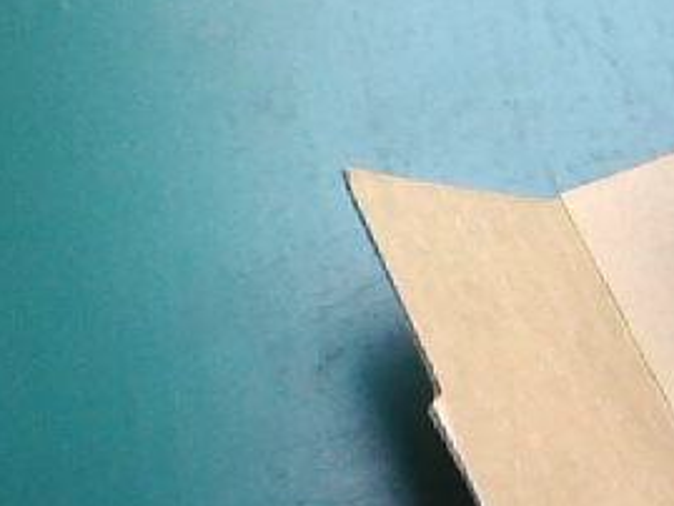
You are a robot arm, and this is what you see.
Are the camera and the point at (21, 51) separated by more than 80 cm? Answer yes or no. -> no
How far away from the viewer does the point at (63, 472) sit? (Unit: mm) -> 345
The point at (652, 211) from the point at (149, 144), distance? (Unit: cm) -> 15.3
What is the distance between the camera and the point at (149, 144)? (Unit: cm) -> 38.0
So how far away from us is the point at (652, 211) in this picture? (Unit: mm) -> 365
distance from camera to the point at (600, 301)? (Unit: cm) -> 34.6
